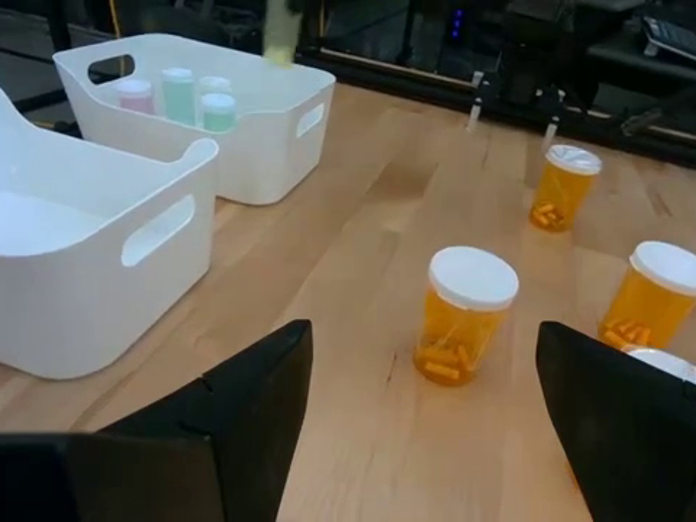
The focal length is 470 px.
Seen from the camera, of the point at x=205, y=326 and the point at x=139, y=115 the further one is the point at x=139, y=115.
From the lens, the point at x=79, y=76 is about 15.1 inches away.
The point at x=257, y=187 is at a depth of 14.9 inches.
Between the point at x=6, y=38 and the point at x=257, y=380, the one closer to the camera is the point at x=257, y=380.
The depth of the point at x=183, y=186 is 9.8 inches.
